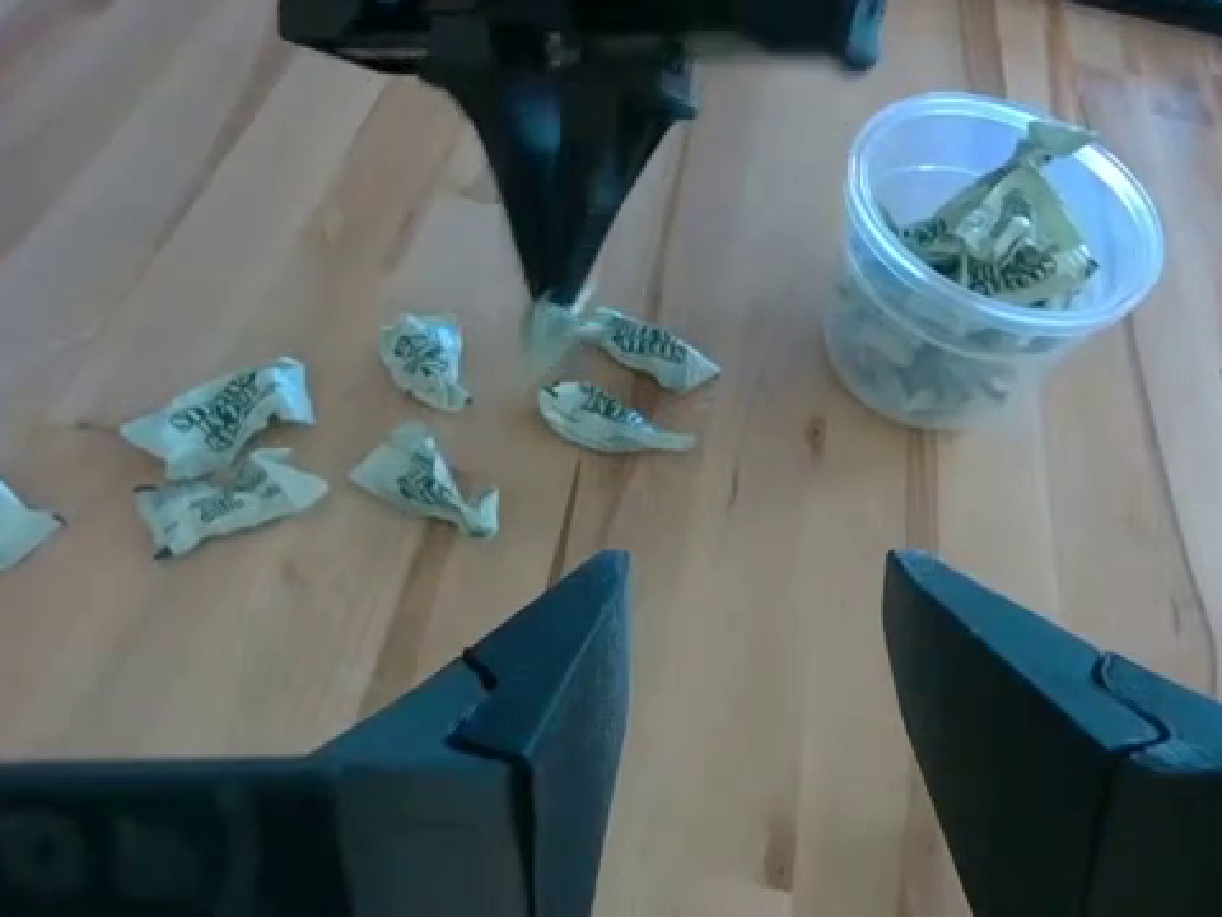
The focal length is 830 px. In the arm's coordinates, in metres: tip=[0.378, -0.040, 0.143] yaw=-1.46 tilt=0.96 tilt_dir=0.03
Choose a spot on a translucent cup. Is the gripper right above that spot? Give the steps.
Translucent cup: pixel (943, 352)
Where the gripper would land: (676, 816)
Error right in the picture ≈ 0.081 m
Error up in the picture ≈ 0.132 m
Picture right, in the arm's axes = (cos(yaw), sin(yaw)) = (cos(-1.46), sin(-1.46)) = (0.111, -0.994)
Picture up, in the arm's axes = (-sin(yaw), cos(yaw)) = (0.994, 0.111)
Move = error right × picture right + error up × picture up = 0.081 × (0.111, -0.994) + 0.132 × (0.994, 0.111) = (0.140, -0.066) m
Goal = tip + move = (0.378, -0.040) + (0.140, -0.066) = (0.518, -0.106) m
Length of the move = √(0.140² + (-0.066)²) = 0.155 m
Lined up (within 0.02 m)? 0.155 ≥ 0.02, so no
